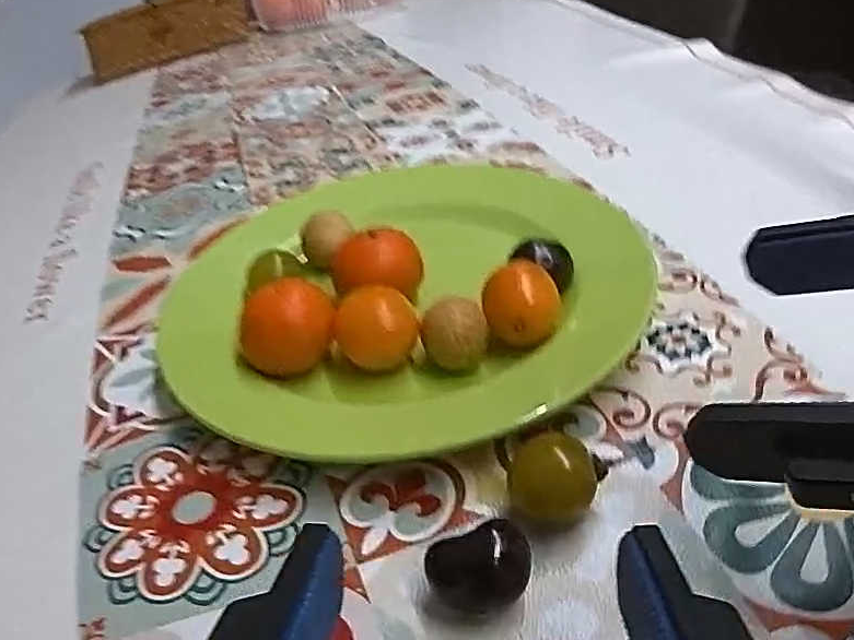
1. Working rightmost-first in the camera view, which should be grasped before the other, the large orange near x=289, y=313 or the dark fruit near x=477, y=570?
the dark fruit
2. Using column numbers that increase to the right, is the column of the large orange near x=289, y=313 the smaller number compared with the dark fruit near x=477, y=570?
yes
